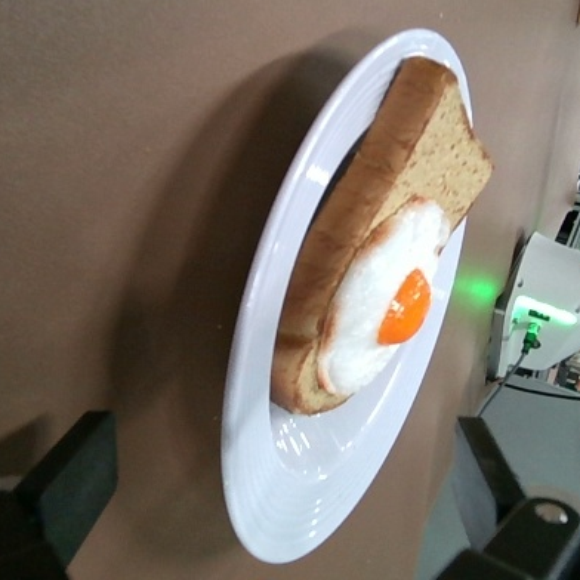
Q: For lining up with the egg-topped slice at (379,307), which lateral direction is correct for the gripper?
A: Right.
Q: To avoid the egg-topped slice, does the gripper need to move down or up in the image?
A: Down.
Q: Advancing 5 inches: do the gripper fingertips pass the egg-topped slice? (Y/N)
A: Y.
